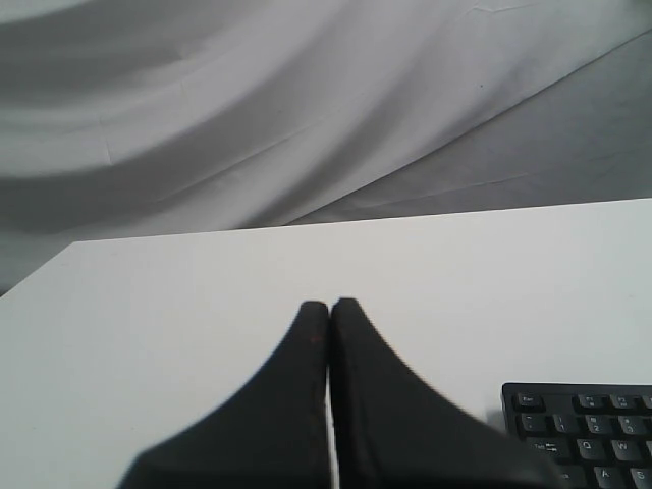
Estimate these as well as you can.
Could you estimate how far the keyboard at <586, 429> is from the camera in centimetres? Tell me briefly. About 29.2 centimetres from the camera.
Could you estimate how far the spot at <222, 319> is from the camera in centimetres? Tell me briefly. About 49.9 centimetres from the camera.
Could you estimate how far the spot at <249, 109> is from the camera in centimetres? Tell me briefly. About 109.3 centimetres from the camera.
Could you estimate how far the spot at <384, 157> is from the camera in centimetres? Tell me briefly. About 115.6 centimetres from the camera.
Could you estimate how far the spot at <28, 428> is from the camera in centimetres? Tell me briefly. About 40.0 centimetres from the camera.
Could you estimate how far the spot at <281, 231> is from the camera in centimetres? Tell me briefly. About 64.4 centimetres from the camera.
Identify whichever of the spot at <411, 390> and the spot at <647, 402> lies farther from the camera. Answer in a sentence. The spot at <647, 402>, it's more distant.
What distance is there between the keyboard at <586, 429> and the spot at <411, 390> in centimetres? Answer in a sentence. My estimate is 27.2 centimetres.
